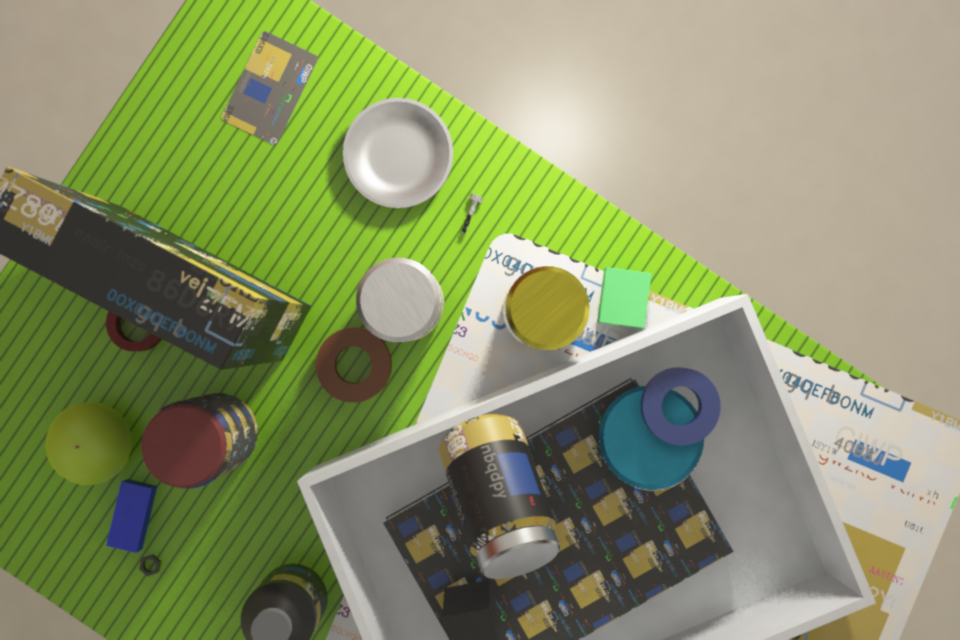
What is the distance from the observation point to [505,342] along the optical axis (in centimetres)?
119.1

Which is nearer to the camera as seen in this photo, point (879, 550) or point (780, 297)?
point (879, 550)

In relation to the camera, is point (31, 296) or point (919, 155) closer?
point (31, 296)

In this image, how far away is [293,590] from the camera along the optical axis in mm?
1098

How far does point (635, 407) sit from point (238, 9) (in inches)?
19.10

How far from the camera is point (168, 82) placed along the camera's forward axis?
47.02 inches

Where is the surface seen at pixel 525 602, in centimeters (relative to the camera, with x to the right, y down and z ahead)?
(3.8, 23.7, 115.3)

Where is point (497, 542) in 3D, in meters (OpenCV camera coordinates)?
(0.013, 0.165, 1.018)

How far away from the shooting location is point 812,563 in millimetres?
1187

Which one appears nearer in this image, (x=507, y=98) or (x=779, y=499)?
(x=779, y=499)

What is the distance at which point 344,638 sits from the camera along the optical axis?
3.903 ft

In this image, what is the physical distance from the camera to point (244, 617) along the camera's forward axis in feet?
3.593

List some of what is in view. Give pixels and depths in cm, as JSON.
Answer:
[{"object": "card", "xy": [269, 87], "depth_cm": 119.3}]

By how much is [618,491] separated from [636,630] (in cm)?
13.0

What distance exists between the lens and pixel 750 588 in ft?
3.894

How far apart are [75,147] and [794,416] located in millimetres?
1140

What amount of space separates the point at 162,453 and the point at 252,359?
0.347 feet

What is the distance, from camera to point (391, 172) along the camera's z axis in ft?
3.903
